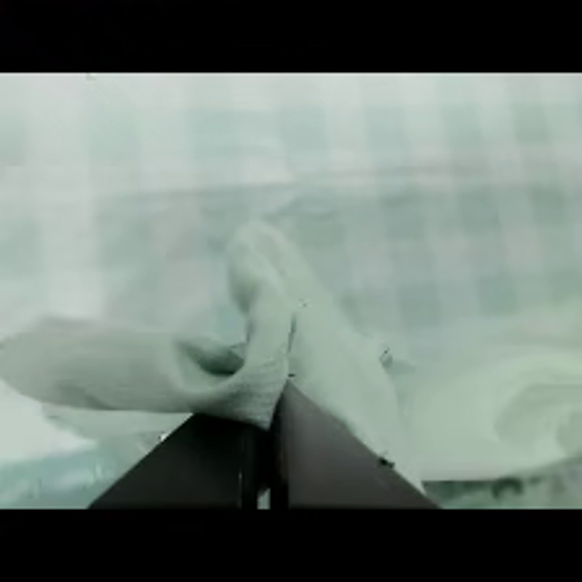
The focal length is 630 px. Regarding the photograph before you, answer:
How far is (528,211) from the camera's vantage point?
1.883ft

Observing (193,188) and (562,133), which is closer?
(193,188)

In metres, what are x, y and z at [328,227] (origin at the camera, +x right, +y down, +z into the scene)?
(0.047, -0.060, 0.508)

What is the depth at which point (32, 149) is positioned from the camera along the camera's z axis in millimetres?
446

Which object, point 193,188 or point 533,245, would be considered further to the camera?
point 533,245

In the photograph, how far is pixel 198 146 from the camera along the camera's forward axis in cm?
48.6

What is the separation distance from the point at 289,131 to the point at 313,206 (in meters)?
0.066

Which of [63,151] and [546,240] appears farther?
[546,240]

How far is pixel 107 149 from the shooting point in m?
0.463

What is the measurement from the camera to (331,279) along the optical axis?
1.639 feet

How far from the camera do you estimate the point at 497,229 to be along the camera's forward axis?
55.9 cm

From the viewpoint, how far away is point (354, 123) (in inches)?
21.00

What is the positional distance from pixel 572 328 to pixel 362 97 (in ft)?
0.923

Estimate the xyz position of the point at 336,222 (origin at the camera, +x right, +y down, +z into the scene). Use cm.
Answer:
(5.3, -6.5, 51.1)

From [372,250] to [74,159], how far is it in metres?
0.243

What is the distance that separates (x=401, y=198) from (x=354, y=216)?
0.049 meters

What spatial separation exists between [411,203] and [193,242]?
19.5 cm

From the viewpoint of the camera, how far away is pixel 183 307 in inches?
18.02

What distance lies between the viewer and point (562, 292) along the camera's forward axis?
56.9 centimetres

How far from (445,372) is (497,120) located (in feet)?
0.808

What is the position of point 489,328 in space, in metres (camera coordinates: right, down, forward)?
(0.188, 0.024, 0.537)
